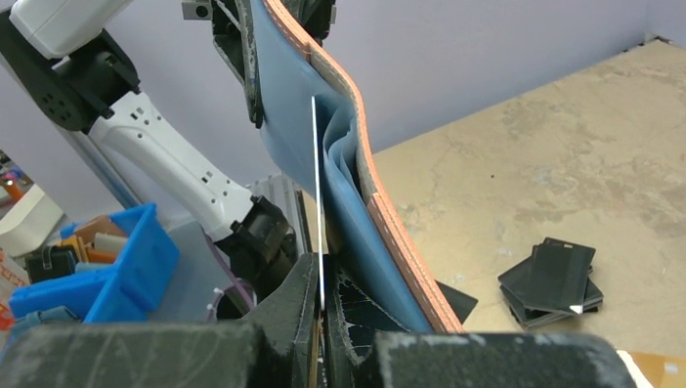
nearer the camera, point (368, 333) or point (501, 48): point (368, 333)
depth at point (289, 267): 58.9 cm
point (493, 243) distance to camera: 56.3 cm
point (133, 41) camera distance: 65.7 cm
